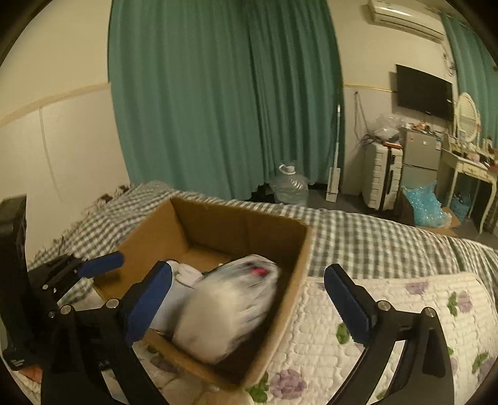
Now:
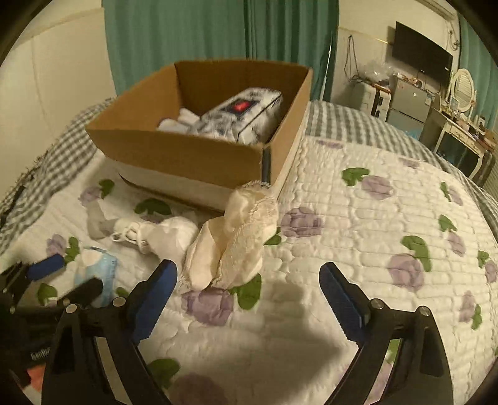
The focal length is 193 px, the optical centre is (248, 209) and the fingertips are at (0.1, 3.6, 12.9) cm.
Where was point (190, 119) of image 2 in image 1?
[189, 280]
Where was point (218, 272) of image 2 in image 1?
out of view
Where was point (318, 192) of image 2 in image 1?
[309, 354]
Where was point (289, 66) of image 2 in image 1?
[287, 225]
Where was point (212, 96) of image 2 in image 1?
[213, 236]
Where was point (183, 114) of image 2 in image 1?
[183, 271]
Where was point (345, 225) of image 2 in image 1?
[327, 386]
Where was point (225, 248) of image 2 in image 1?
out of view
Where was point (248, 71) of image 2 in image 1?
[246, 223]
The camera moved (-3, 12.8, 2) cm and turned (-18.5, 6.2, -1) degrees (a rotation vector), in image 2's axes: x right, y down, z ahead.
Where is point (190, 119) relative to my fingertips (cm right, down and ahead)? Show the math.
In image 1: (189, 280)
Lens distortion: too large to triangulate
Depth by eye ≈ 21.9 cm
Right of the camera ≈ -7.5 cm
Down from the camera ≈ -11.4 cm
From the fingertips = (right, down, depth) - fingertips = (-7.5, -11.4, 21.9) - (0.1, 3.6, 12.9) = (-7.6, -15.0, 9.0) cm
Between the fingers? no
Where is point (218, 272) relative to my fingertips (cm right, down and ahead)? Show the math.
In image 1: out of view, so can't triangulate
Depth by eye ≈ 12.6 cm
Right of the camera ≈ -2.0 cm
Down from the camera ≈ 4.3 cm
From the fingertips = (right, down, depth) - fingertips = (-2.0, 4.3, 12.6) - (0.1, 3.6, 12.9) = (-2.1, 0.7, -0.3) cm
Between the fingers? maybe
